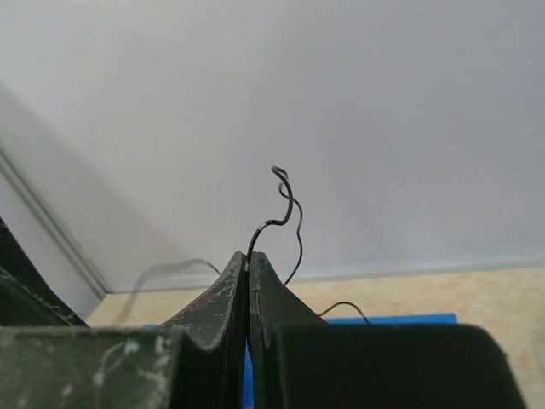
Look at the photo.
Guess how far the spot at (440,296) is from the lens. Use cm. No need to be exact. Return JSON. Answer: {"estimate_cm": 58}
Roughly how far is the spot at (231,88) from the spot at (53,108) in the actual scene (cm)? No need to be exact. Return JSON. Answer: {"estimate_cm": 39}
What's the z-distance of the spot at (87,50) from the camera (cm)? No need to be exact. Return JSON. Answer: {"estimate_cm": 62}
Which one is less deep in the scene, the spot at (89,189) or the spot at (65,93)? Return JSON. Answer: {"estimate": "spot at (65,93)"}
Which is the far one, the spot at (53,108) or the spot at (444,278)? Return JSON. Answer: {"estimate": "spot at (53,108)"}
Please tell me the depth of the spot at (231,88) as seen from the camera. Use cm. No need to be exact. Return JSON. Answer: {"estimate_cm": 59}
